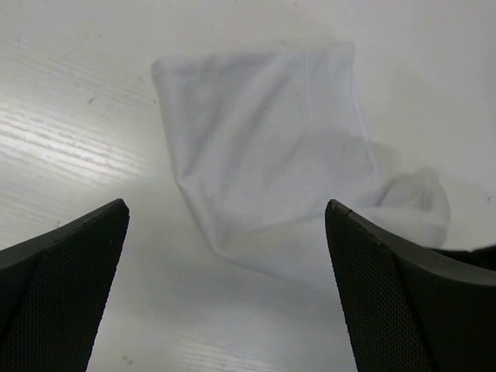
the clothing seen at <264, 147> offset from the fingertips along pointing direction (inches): 5.4
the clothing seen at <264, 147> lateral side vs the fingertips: right
